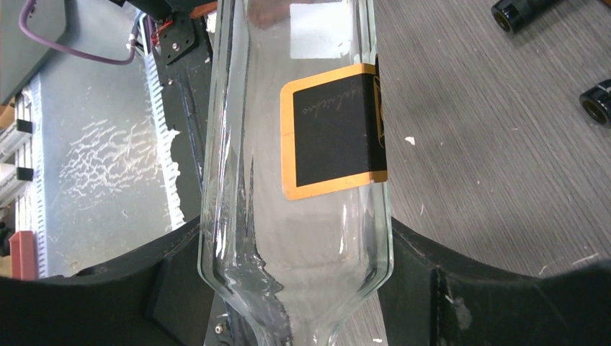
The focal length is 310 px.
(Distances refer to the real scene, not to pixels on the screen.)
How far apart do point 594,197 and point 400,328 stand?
216mm

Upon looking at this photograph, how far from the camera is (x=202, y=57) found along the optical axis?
44.3 centimetres

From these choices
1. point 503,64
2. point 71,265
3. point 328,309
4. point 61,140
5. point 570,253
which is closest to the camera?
point 328,309

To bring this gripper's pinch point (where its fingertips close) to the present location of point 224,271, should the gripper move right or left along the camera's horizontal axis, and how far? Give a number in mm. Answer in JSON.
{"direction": "left", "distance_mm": 21}

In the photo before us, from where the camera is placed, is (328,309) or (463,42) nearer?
(328,309)

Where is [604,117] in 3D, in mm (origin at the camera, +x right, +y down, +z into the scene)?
(198, -39, 202)

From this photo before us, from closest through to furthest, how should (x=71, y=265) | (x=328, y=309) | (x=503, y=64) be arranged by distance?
1. (x=328, y=309)
2. (x=503, y=64)
3. (x=71, y=265)

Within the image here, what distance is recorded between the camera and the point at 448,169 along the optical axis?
270 millimetres

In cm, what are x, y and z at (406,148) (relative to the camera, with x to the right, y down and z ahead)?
(9.8, -2.7, 29.0)

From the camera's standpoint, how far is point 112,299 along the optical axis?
0.062 meters

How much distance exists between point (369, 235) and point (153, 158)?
439 millimetres

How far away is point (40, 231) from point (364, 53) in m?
0.732

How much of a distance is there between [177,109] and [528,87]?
1.366 ft

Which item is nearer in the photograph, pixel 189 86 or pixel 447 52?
pixel 447 52

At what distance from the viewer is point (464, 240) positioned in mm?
257

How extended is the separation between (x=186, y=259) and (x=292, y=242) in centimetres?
3.5

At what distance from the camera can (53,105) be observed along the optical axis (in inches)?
25.42

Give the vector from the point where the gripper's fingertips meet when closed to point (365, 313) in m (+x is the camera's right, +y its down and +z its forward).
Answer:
(0.062, 0.109, 0.137)

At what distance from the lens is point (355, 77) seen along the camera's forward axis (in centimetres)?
10.6

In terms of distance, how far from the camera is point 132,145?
49.2cm

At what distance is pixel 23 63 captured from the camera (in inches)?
28.72

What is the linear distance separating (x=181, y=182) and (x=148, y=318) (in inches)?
14.72

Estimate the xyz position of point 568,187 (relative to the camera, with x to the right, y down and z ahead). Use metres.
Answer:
(0.199, 0.008, 0.229)

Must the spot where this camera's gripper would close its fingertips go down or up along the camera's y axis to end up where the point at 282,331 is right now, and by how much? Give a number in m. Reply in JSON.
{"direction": "down", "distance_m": 0.031}

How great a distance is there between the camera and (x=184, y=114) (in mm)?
442

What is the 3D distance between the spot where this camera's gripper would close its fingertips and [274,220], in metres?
0.050

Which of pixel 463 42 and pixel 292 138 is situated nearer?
pixel 292 138
